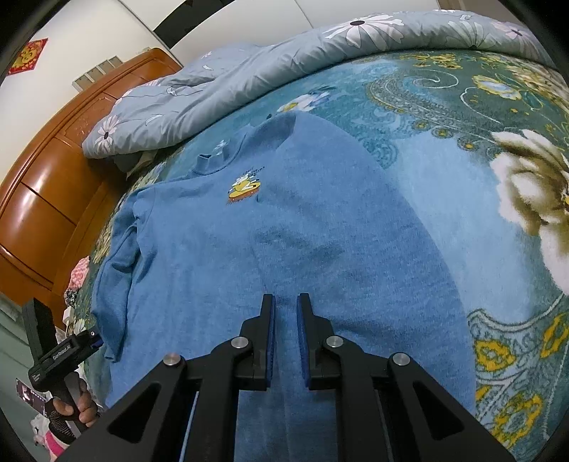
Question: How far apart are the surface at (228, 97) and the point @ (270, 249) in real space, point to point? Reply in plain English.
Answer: About 0.483 metres, straight-line.

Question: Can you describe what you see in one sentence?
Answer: A blue long-sleeved garment with a small yellow cartoon print is spread on a bed with a flowered cover, with a bunched-up daisy-print quilt behind it, glossy brown wood to the left, black gripper fingers in front, and a hand holding another black gripper at the left edge.

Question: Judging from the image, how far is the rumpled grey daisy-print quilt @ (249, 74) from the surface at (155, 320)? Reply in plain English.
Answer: Around 0.563 metres.

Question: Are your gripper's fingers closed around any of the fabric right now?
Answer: No, the gripper's fingers are apart with nothing held between them.

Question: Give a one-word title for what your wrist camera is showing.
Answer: Laundry

